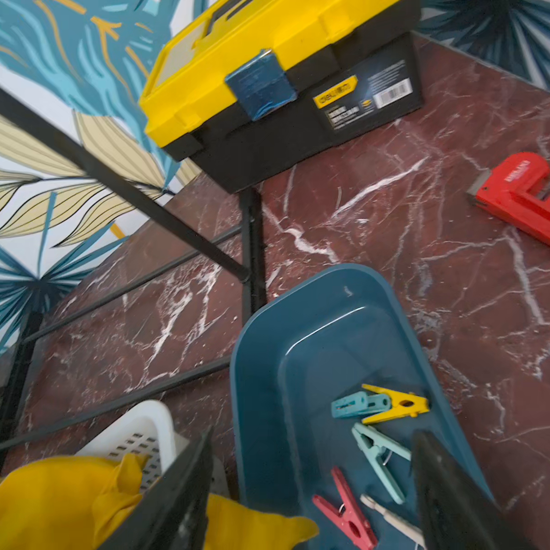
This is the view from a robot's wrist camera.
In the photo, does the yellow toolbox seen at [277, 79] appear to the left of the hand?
yep
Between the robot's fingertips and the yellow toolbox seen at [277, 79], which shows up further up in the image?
the yellow toolbox seen at [277, 79]
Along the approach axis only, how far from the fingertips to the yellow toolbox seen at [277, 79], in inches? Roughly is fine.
13 in
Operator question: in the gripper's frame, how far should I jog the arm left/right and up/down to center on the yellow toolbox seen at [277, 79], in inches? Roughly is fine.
left 2 in, then up 4 in
